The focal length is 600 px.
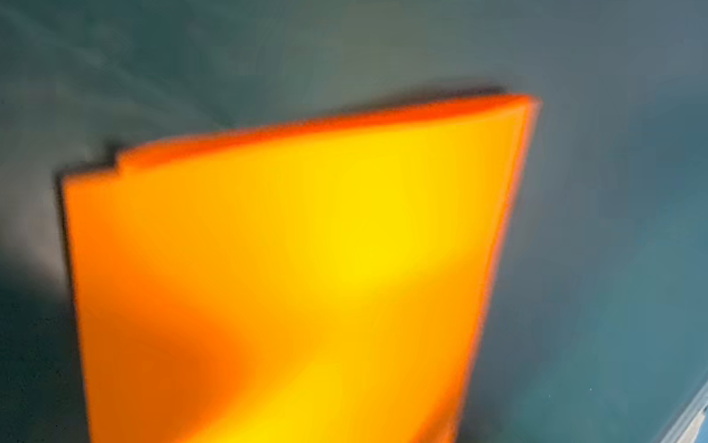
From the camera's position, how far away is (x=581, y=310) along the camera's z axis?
0.225 metres

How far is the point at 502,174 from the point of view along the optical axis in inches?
5.52

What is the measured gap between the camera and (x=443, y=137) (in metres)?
0.118

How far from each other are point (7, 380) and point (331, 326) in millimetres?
56

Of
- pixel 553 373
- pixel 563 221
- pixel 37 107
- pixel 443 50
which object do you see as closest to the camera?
pixel 37 107

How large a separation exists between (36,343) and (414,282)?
0.077 metres

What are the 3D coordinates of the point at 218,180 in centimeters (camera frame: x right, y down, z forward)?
(-1.9, -0.5, 8.5)

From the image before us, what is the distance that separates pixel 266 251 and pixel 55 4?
46 millimetres

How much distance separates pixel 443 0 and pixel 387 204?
0.119 ft

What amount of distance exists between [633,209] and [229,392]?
18.0 centimetres

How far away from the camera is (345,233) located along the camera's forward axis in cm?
10.9

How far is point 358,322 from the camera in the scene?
12.3cm

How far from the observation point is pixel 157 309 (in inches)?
3.40

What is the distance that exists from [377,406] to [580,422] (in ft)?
0.615

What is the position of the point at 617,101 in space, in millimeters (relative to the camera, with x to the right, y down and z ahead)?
(79, -33, 177)

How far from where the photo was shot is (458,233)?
0.137 metres

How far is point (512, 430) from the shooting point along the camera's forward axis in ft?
0.720

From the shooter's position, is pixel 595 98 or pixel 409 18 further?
pixel 595 98

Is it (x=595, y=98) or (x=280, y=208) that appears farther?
(x=595, y=98)

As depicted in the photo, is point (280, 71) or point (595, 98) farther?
point (595, 98)

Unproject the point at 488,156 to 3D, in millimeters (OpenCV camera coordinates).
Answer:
(30, -13, 133)

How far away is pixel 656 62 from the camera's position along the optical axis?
188 millimetres

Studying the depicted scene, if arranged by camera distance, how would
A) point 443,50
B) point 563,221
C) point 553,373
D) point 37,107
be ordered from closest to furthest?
point 37,107
point 443,50
point 563,221
point 553,373
